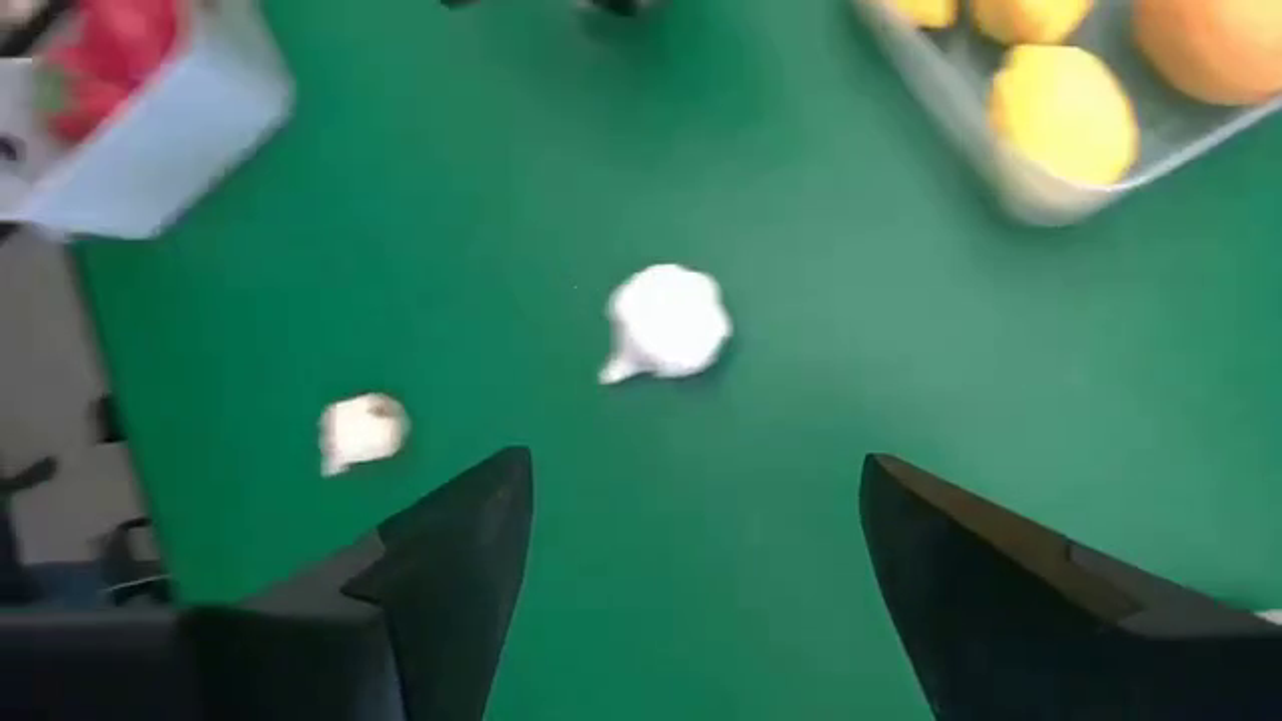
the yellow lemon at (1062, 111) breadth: 6.2cm
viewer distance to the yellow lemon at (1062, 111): 25.2cm
